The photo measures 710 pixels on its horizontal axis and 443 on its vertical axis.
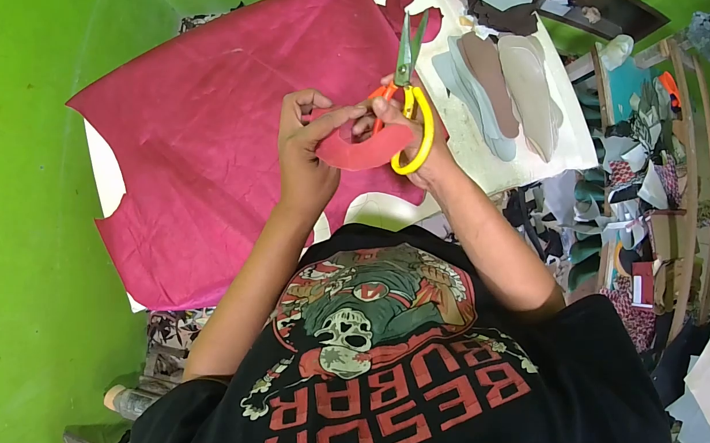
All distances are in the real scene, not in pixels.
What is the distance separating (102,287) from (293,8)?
1144 millimetres

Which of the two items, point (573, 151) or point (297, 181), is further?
point (573, 151)

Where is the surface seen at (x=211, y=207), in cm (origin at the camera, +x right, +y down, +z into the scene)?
(-30.1, -3.1, 70.5)

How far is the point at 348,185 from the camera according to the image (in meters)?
0.704

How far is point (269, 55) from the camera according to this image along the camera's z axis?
700 mm

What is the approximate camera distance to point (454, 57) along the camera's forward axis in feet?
2.338

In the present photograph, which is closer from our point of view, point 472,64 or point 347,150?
point 347,150

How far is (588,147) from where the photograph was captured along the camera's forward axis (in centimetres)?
71.5

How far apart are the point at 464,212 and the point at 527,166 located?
42.1 cm

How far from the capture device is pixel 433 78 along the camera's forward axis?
70.7cm

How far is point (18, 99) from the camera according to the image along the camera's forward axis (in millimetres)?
560

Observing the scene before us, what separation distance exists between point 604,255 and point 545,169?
416 millimetres

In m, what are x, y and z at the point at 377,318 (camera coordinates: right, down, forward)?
(0.022, 0.087, 0.312)

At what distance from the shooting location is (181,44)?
2.271ft

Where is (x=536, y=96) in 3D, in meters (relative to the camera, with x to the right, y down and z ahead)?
(0.426, -0.275, 0.698)

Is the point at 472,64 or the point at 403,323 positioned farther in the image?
the point at 472,64

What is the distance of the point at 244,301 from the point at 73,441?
1.076 meters

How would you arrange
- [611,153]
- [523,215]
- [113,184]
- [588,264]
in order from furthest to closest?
[523,215]
[588,264]
[611,153]
[113,184]

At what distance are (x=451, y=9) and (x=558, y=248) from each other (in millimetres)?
1173

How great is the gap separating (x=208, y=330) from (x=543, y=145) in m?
0.744

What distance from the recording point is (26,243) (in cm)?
67.2

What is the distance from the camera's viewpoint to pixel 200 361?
36.1 cm

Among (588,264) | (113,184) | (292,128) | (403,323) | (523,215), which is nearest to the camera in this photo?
(403,323)
